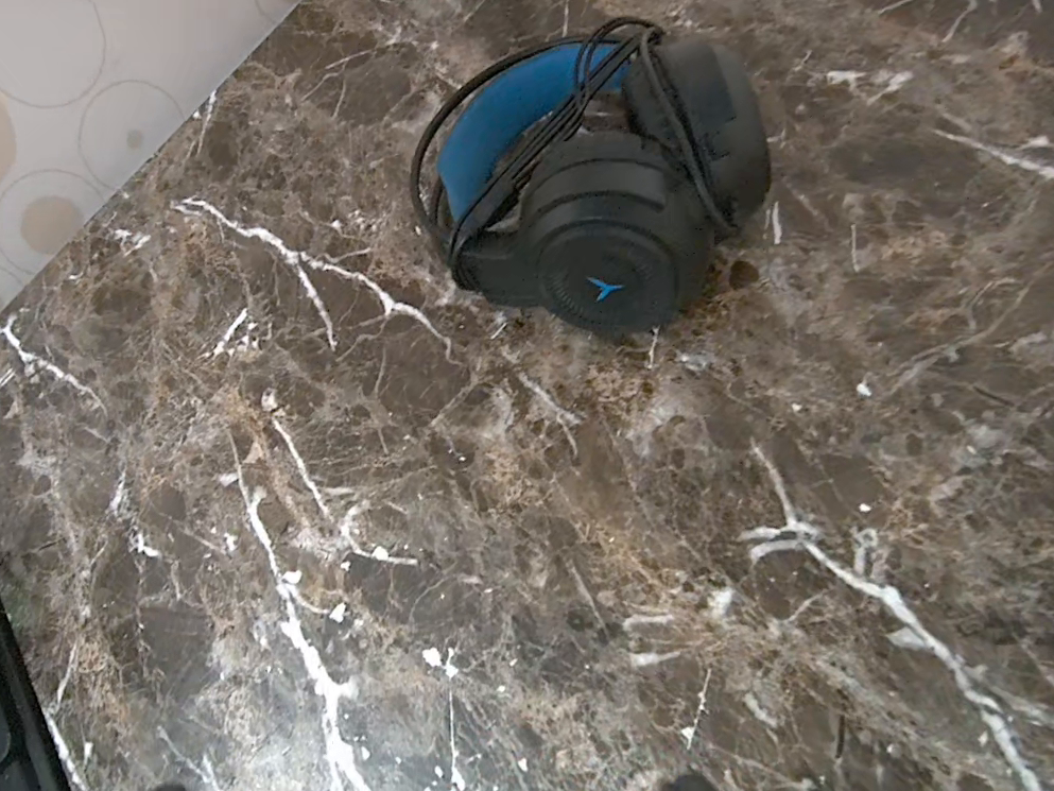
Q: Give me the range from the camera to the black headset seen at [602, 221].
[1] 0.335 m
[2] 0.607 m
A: [1]
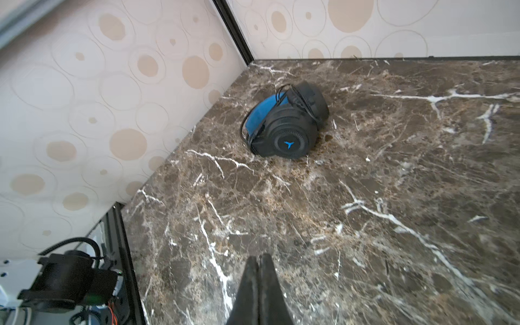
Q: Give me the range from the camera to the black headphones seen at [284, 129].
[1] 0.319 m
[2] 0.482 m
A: [1]
